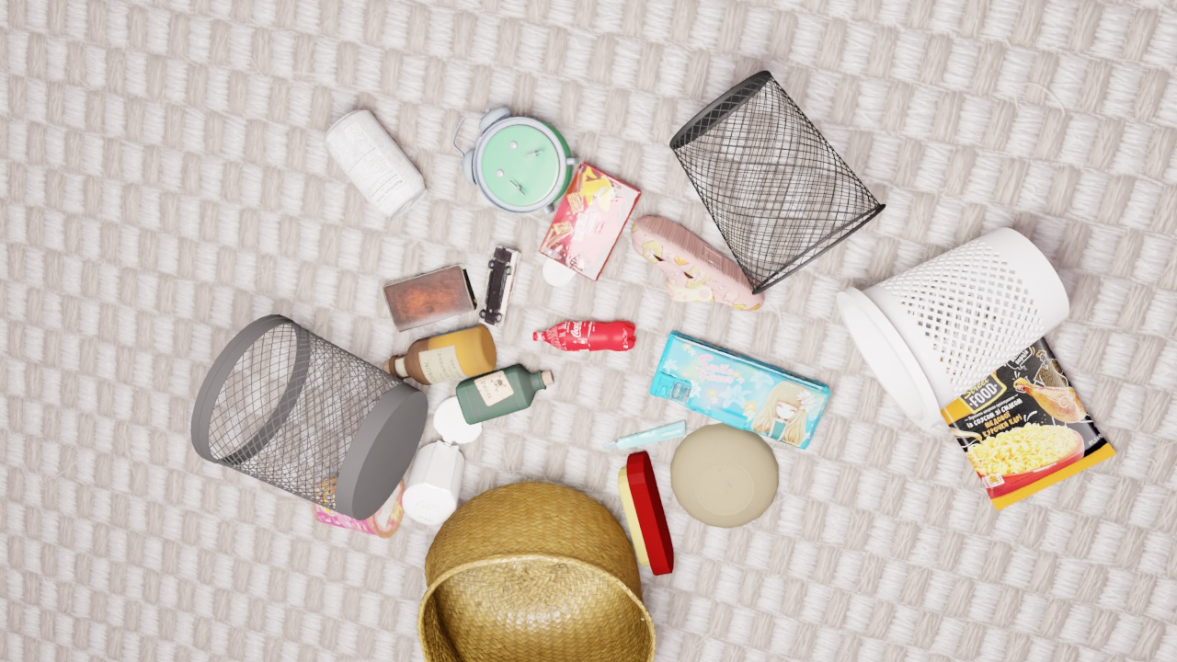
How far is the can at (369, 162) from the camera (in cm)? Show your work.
Endpoints: (338, 118), (409, 206)
Real size: about 15.1 cm
Size in the image = sqrt((409 - 338)^2 + (206 - 118)^2) = 113 px
Focal length: about 840 px
Distance = focal length * real size / size in the image = 840 * 15.1 / 113 = 112.2 cm
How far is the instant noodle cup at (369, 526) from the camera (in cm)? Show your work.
Endpoints: (314, 514), (403, 489)
Real size: about 13.7 cm
Size in the image = sqrt((403 - 314)^2 + (514 - 489)^2) = 92 px
Distance = focal length * real size / size in the image = 840 * 13.7 / 92 = 125.1 cm
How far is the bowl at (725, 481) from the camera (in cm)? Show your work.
Endpoints: (670, 476), (779, 476)
Real size: about 15.0 cm
Size in the image = 779 - 670 = 109 px
Distance = focal length * real size / size in the image = 840 * 15.0 / 109 = 115.6 cm
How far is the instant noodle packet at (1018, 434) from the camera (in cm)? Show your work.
Endpoints: (989, 375), (1057, 482)
Real size: about 16.4 cm
Size in the image = sqrt((1057 - 989)^2 + (482 - 375)^2) = 127 px
Distance = focal length * real size / size in the image = 840 * 16.4 / 127 = 108.5 cm
